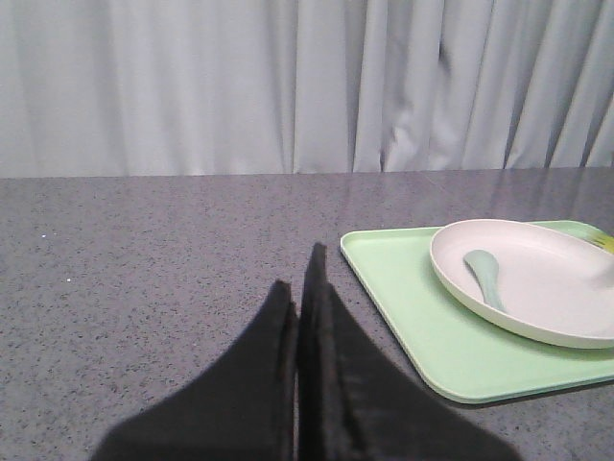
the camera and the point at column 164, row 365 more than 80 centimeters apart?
no
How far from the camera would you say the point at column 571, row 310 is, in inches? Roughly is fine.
approximately 19 inches
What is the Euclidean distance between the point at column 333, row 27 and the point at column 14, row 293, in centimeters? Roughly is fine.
approximately 54 centimeters
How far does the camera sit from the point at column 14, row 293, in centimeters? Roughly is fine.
approximately 45 centimeters
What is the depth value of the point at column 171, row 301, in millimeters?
approximately 454 millimeters
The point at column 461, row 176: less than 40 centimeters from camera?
no
